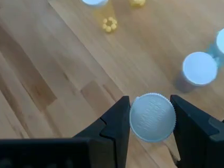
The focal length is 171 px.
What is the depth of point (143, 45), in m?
0.20
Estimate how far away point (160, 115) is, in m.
0.09
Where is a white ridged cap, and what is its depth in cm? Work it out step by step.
Location: (151, 116)
Edge pixels: (152, 93), (152, 142)
Size in the image = 142 - 93 = 49 px
Real size ~ 2.6 cm
Depth = focal length * real size / size in the image = 171 * 2.6 / 49 = 9.1 cm
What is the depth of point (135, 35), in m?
0.21
